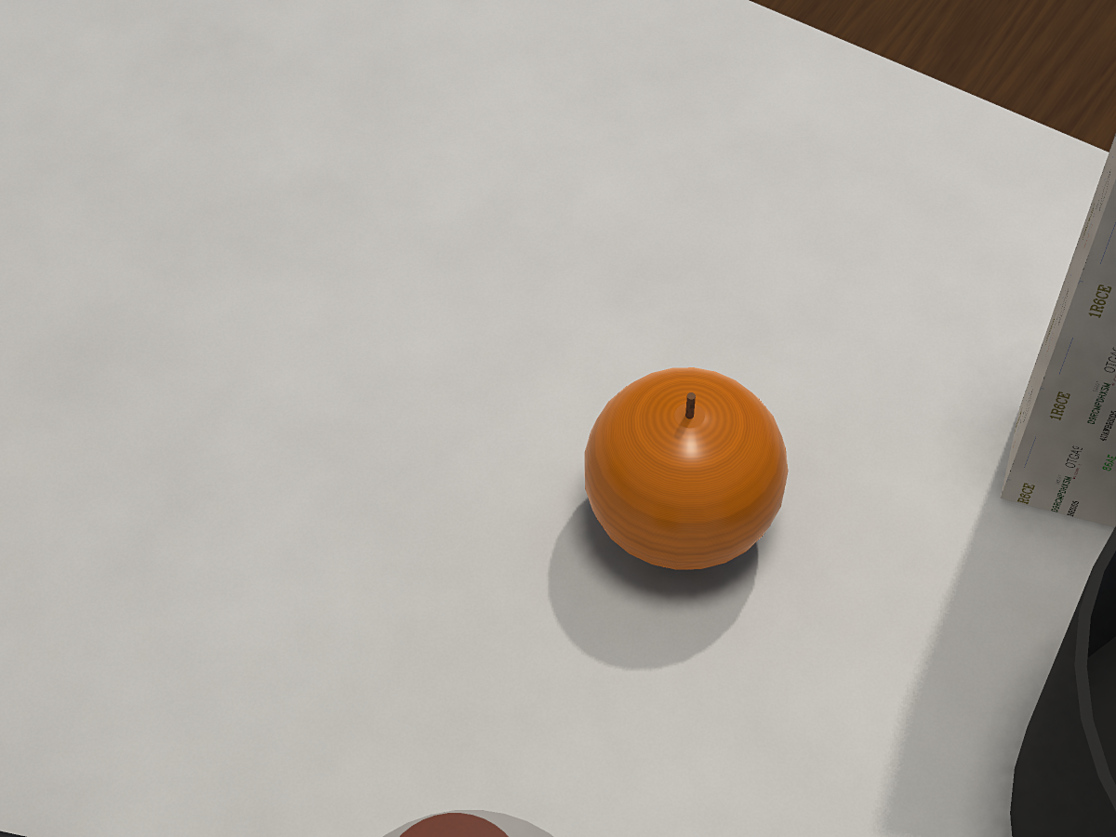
Input: For this image, is the camera closer to the surface at (1019, 734) or not, when compared with the surface at (319, 126)?
Output: Yes
Input: Quick one: depth of the surface at (1088, 710)?
Output: It's 434 mm away.
Input: So how far away from us is the surface at (606, 828) in this picture?
Output: Looks like 518 mm.
Input: Which is nearer to us in this shot, the surface at (1004, 490) or the surface at (757, 137)?
Output: It's the surface at (1004, 490).
Input: Tell me the distance from the camera to the surface at (1072, 221).
Output: It's roughly 646 mm from the lens.
